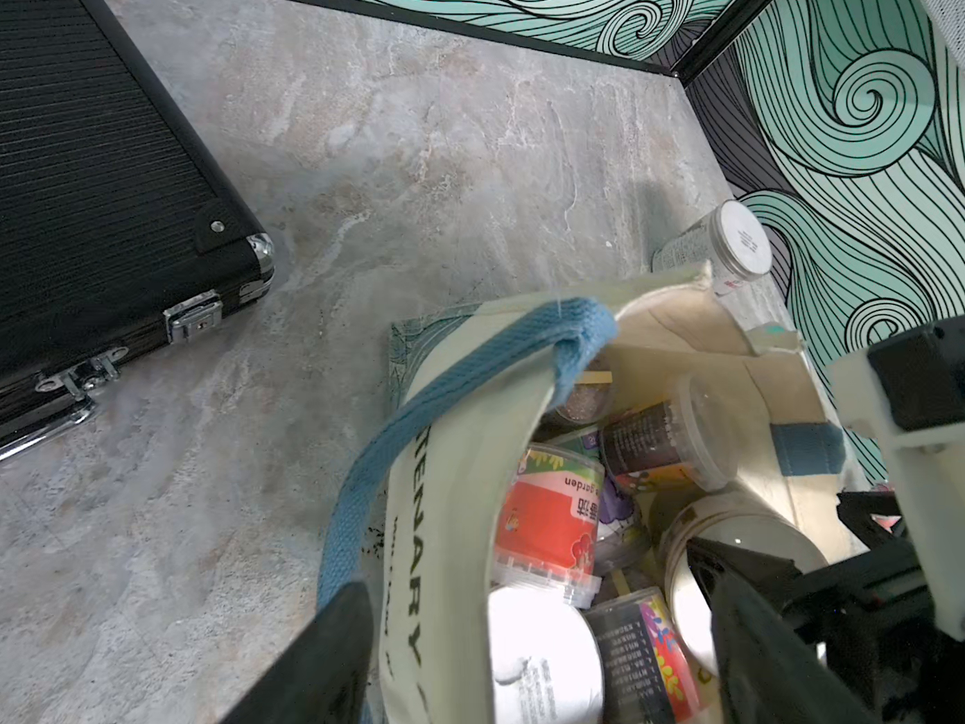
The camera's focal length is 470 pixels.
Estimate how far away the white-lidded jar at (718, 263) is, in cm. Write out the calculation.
Actual size ≈ 8.0 cm
Edge pixels: (692, 226), (736, 288)
Size in pixels = √((736 − 692)² + (288 − 226)²) = 76 px
Distance = focal length × actual size ÷ size in pixels = 470 × 8.0 ÷ 76 = 49.5 cm
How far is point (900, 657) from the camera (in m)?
0.152
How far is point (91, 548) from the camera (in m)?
0.234
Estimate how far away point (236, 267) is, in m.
0.261
